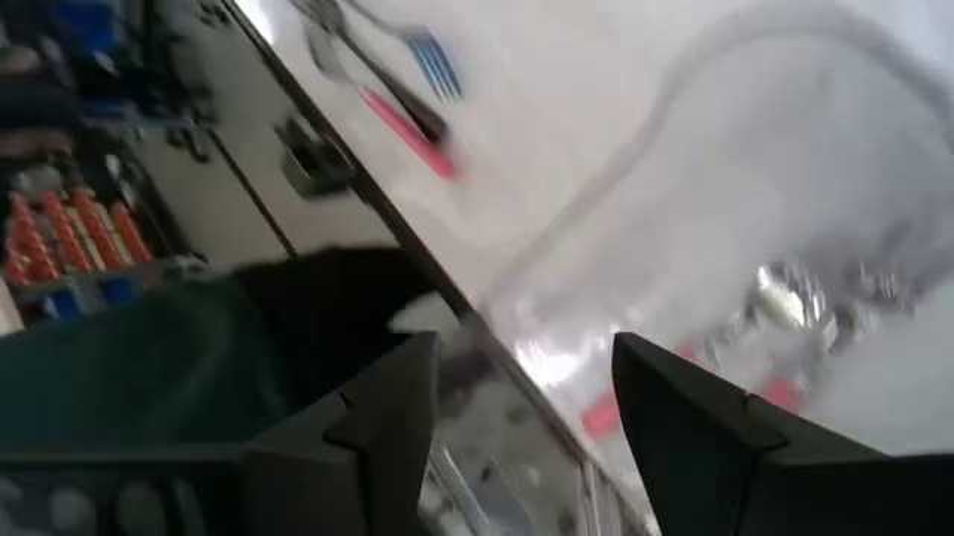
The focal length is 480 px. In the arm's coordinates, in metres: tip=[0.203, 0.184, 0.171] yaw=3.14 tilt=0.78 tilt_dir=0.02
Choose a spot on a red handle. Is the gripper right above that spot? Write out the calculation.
Red handle: at (436, 158)
Spot straight below the gripper: (763, 215)
Error right in the image ≈ -0.210 m
Error up in the image ≈ 0.006 m
Image right, in the arm's axes = (cos(yaw), sin(yaw)) = (cos(3.14), sin(3.14)) = (-1.000, 0.002)
Image up, in the arm's axes = (-sin(yaw), cos(yaw)) = (-0.002, -1.000)
Move = error right × image right + error up × image up = -0.210 × (-1.000, 0.002) + 0.006 × (-0.002, -1.000) = (0.210, -0.006) m
Target = tip + move = (0.203, 0.184) + (0.210, -0.006) = (0.413, 0.178) m
Distance to move = √(0.210² + (-0.006)²) = 0.210 m
Lined up (within 0.02 m)? 0.210 ≥ 0.02, so no
